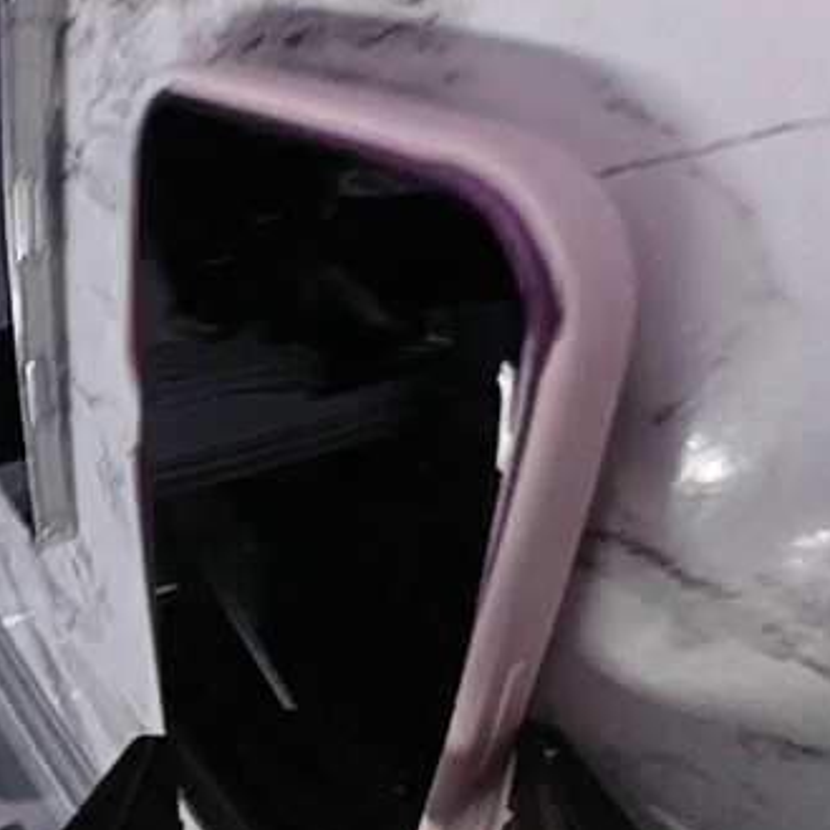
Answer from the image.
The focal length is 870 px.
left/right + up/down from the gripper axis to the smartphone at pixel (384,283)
right 3 millimeters, up 56 millimeters
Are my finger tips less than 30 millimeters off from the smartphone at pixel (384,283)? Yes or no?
no
